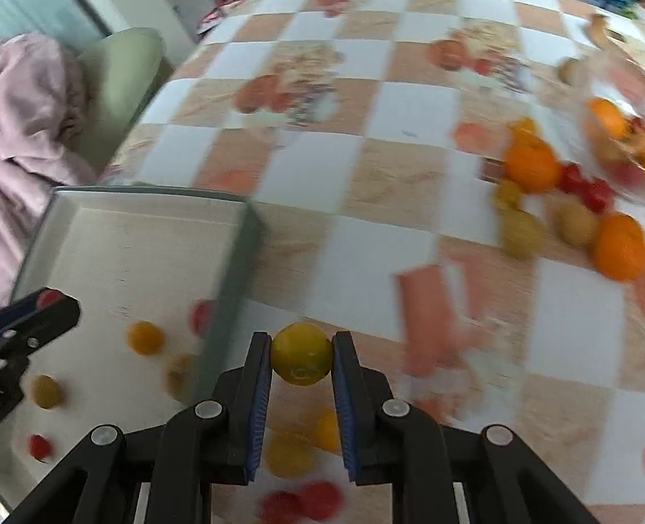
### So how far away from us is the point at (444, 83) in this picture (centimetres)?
23.7

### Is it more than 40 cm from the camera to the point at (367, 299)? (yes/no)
no

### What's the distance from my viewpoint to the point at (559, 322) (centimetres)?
15.5

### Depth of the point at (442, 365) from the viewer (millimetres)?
163

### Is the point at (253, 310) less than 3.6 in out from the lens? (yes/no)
no

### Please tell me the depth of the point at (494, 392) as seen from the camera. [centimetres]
15.1

